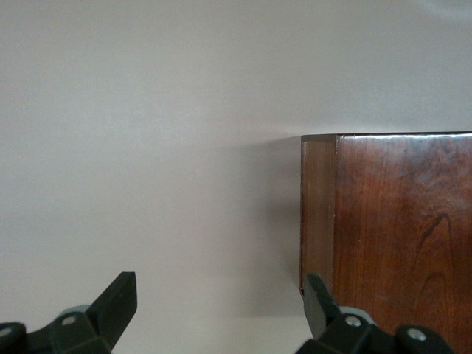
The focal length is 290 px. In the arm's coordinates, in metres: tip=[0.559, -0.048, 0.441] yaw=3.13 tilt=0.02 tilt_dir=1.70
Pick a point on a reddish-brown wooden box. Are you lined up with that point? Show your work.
Reddish-brown wooden box: pixel (387, 197)
Spot straight below the gripper: (233, 187)
Error right in the image ≈ 0.220 m
Error up in the image ≈ 0.010 m, after correcting for the viewing angle (in raw pixels, the point is below the landing spot)
Image right, in the arm's axes = (cos(yaw), sin(yaw)) = (cos(3.13), sin(3.13)) = (-1.000, 0.012)
Image up, in the arm's axes = (-sin(yaw), cos(yaw)) = (-0.012, -1.000)
Move = error right × image right + error up × image up = 0.220 × (-1.000, 0.012) + 0.010 × (-0.012, -1.000) = (-0.220, -0.007) m
Target = tip + move = (0.559, -0.048) + (-0.220, -0.007) = (0.339, -0.055) m
Length of the move = √((-0.220)² + (-0.007)²) = 0.220 m
Lined up (within 0.02 m)? 0.220 ≥ 0.02, so no
